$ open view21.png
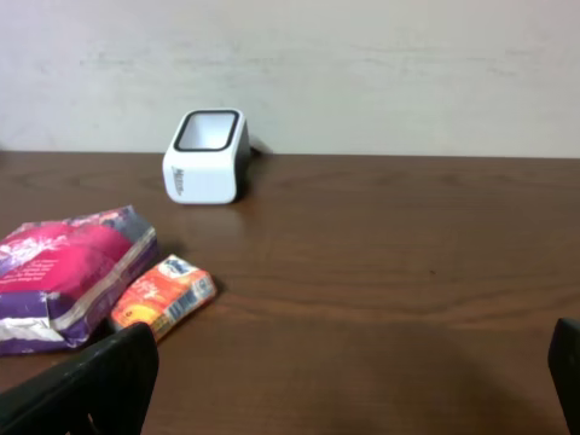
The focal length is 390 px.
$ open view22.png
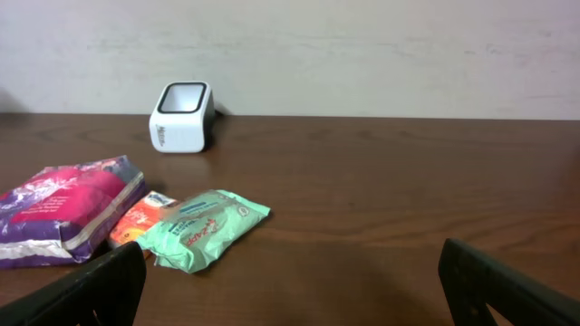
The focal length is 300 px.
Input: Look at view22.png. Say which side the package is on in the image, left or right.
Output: left
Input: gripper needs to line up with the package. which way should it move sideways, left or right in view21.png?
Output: left
